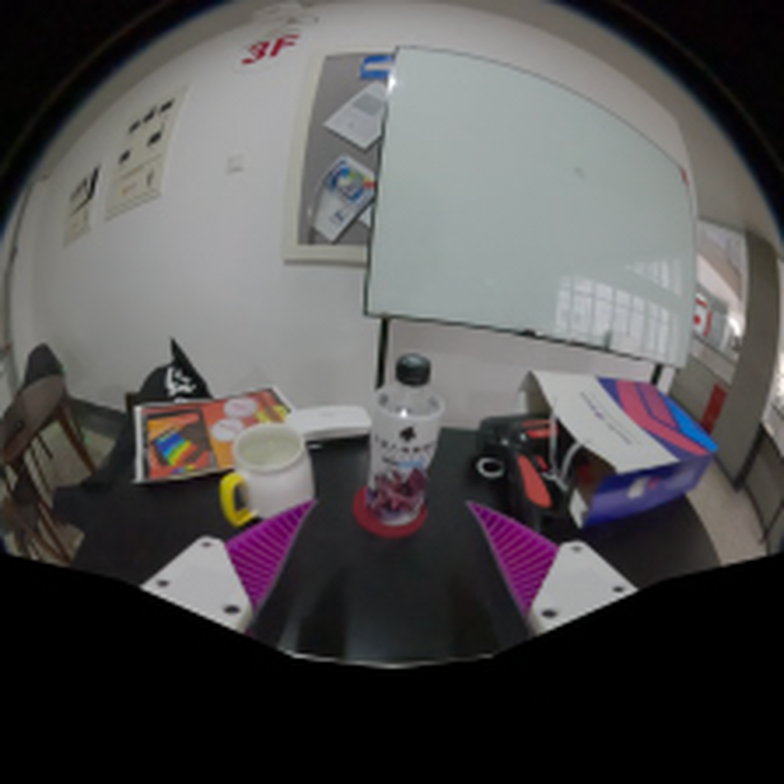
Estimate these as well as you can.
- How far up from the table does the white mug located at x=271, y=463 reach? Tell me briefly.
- It's 88 mm tall.
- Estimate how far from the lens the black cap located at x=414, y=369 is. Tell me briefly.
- Roughly 251 mm.
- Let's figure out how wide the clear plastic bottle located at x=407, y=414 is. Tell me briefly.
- Somewhere near 61 mm.
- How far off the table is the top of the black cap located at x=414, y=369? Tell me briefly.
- It reaches 199 mm.
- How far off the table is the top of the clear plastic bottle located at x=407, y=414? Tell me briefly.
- Its top is 195 mm up.
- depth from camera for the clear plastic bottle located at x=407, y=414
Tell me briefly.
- The clear plastic bottle located at x=407, y=414 sits about 257 mm away.
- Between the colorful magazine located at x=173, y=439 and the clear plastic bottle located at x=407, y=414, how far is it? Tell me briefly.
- approx 392 mm
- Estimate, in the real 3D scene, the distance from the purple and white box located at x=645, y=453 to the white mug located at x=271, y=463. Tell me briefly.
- About 521 mm, straight-line.
